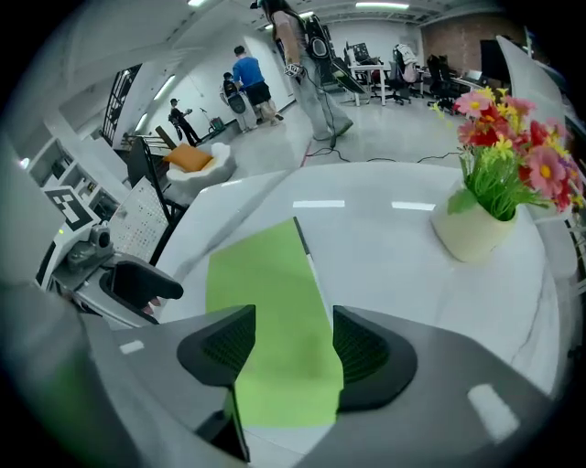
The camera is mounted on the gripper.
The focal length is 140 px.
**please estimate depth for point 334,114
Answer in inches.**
Approx. 41.8 in

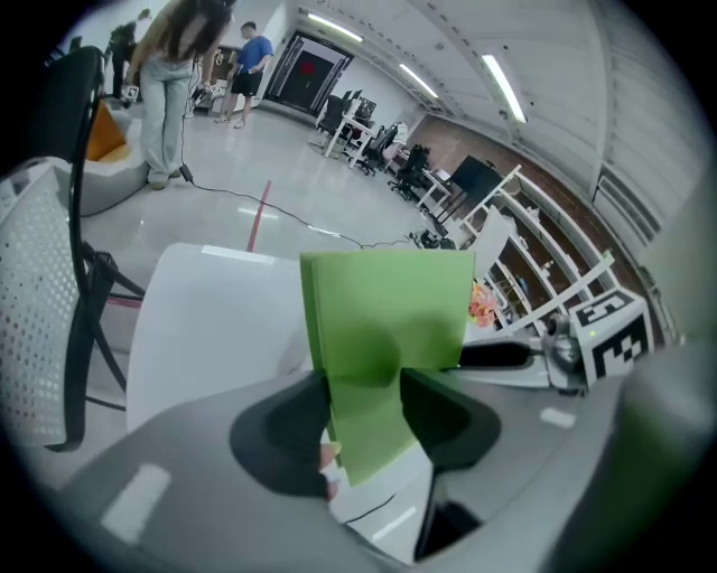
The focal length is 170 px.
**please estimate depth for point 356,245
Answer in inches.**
Approx. 52.6 in

